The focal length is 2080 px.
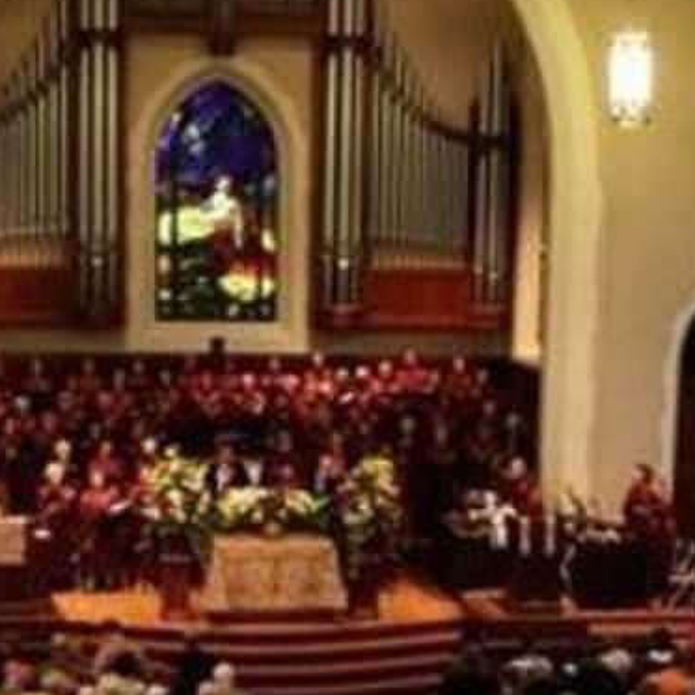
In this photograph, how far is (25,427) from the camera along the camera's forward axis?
20085mm

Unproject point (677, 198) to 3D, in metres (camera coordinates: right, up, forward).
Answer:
(3.07, 1.38, 19.76)

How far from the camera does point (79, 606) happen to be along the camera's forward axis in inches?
700

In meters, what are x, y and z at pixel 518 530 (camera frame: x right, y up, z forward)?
(1.50, -1.60, 18.25)

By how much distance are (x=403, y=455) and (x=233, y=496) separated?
342 centimetres

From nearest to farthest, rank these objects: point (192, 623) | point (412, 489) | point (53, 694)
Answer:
point (53, 694)
point (192, 623)
point (412, 489)

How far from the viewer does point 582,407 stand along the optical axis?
64.3 feet

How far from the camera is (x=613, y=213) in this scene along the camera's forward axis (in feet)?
64.3

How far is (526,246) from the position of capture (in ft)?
72.5

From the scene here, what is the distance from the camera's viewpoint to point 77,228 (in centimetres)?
2100

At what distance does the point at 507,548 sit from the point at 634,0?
5.19 m

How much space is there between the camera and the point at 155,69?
70.9 feet

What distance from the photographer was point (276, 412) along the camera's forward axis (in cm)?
2091

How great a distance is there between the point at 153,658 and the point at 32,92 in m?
6.85

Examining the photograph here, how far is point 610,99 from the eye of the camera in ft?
56.0

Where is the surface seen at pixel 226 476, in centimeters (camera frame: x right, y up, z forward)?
(-107, -114, 1837)

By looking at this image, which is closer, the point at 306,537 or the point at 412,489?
the point at 306,537

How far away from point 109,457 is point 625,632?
5249mm

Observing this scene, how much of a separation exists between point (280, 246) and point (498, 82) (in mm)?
2835

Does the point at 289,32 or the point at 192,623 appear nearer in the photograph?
the point at 192,623

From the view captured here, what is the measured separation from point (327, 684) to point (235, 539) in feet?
4.77

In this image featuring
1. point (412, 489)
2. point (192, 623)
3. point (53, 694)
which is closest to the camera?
point (53, 694)

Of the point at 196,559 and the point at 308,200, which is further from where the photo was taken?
the point at 308,200
